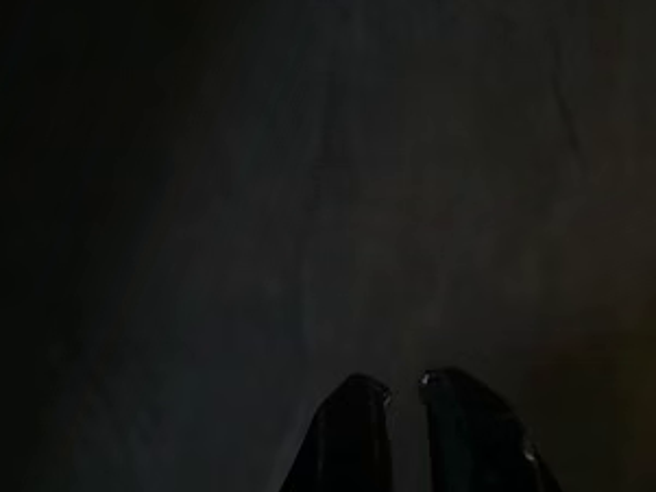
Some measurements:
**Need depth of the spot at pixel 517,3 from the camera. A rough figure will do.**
Approximately 23 centimeters.

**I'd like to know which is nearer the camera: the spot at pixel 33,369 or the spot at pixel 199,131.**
The spot at pixel 33,369 is nearer the lens.

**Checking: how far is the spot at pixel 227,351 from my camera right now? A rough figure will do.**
It's roughly 16 centimeters from the lens.

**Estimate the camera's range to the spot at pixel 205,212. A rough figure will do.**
Somewhere near 17 centimeters.

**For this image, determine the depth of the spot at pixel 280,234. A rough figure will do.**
The spot at pixel 280,234 sits about 18 centimeters away.

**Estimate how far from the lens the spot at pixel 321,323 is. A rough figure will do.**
Looks like 18 centimeters.

